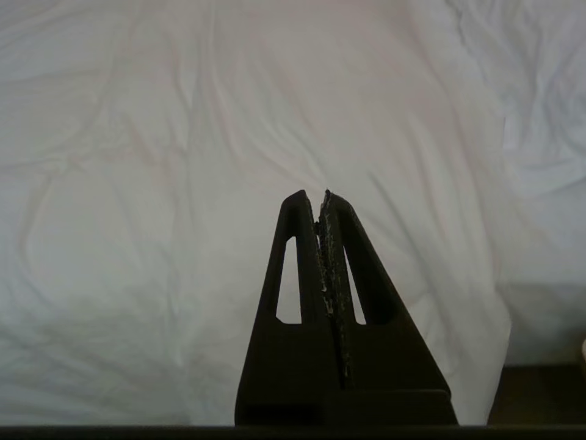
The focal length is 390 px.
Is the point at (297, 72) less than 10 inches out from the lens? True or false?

false

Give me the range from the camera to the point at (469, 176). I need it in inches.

around 15.7 inches

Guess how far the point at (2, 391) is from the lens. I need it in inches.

around 21.0 inches

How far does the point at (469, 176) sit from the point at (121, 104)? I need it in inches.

around 21.8 inches

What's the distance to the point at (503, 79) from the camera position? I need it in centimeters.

around 52.9 centimeters

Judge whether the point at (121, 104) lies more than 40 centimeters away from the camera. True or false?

true

